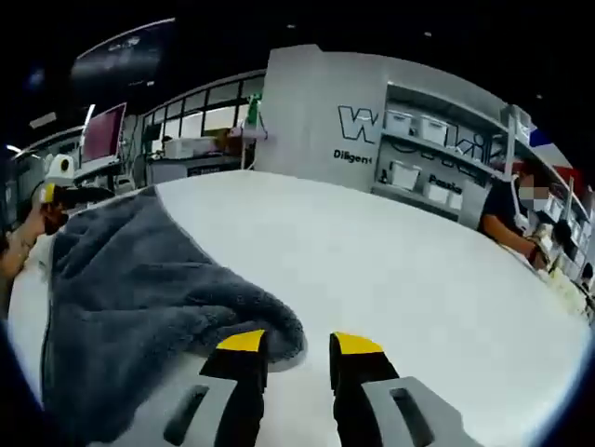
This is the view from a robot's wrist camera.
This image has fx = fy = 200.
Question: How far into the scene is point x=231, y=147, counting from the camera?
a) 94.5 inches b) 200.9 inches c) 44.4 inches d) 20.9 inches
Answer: a

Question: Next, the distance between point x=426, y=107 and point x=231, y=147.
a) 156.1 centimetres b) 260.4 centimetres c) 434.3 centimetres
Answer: b

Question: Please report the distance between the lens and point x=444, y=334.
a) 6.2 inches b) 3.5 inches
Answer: a

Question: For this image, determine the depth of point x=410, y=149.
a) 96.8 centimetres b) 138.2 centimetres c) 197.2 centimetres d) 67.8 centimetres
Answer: c

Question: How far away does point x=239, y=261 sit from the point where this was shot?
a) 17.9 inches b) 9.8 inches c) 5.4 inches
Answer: b

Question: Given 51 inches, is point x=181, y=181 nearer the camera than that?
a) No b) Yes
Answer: b

